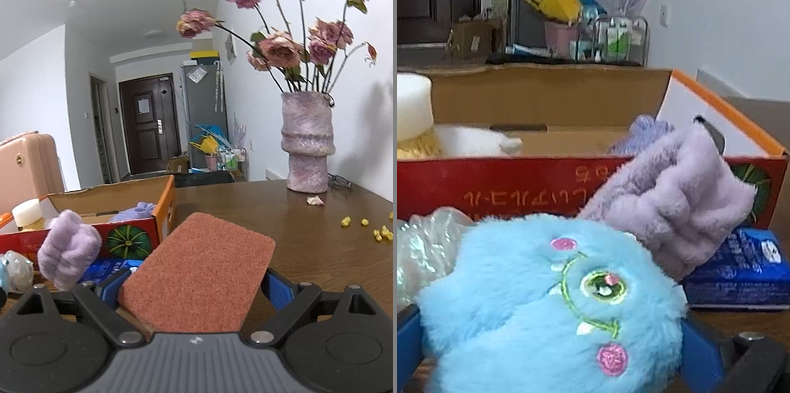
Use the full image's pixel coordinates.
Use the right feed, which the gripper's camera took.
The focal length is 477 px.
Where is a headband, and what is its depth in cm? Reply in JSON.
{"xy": [673, 211], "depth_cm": 21.4}
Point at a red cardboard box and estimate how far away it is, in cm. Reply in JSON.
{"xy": [527, 185], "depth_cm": 26.6}
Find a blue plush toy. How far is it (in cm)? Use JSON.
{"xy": [553, 332], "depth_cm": 12.1}
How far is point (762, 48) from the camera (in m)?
1.135
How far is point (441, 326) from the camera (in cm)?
12.9
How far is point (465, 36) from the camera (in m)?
4.025
